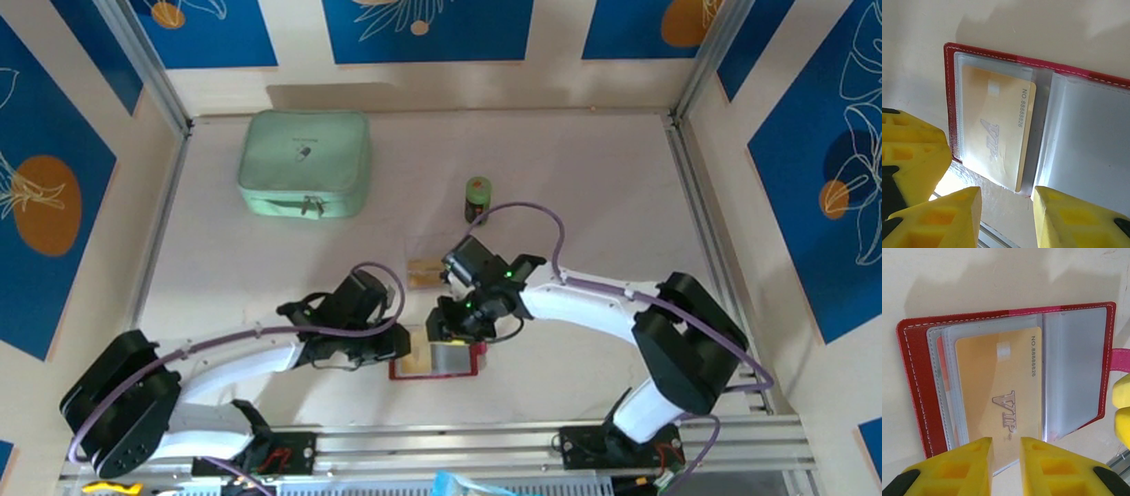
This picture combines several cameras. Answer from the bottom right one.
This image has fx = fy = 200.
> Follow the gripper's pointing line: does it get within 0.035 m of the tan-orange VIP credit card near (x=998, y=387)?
Yes.
